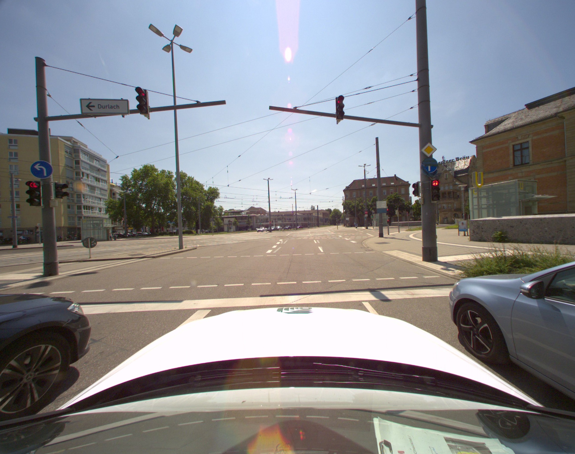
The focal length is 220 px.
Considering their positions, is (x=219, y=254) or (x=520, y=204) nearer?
(x=219, y=254)

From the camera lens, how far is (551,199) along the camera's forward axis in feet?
70.9

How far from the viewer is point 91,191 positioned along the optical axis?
56279 mm

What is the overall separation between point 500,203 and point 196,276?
940 inches

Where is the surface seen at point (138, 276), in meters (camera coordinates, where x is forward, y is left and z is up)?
(7.05, 5.00, -1.64)

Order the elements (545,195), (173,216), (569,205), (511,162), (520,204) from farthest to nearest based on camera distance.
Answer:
(173,216) > (511,162) > (545,195) > (569,205) > (520,204)

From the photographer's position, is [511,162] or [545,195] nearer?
[545,195]

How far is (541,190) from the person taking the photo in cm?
2216

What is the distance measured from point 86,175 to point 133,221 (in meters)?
17.8

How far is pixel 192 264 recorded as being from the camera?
9150mm

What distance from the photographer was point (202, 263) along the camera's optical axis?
933 cm

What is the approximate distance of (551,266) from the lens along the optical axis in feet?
5.98

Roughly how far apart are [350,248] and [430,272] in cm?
754

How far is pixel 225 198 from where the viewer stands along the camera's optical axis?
2809 centimetres

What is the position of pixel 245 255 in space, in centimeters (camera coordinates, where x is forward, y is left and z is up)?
(1194, 256, -163)

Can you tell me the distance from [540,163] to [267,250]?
29338 mm

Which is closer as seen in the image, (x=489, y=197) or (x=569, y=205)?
(x=489, y=197)

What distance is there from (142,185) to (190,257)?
203ft

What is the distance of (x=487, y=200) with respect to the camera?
19.0 m

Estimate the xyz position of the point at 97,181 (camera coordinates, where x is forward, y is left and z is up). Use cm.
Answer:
(5855, 5294, 1191)

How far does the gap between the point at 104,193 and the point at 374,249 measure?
76.9 meters

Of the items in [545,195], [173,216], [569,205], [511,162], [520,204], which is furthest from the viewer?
[173,216]

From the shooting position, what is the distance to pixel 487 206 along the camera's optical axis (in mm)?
19028
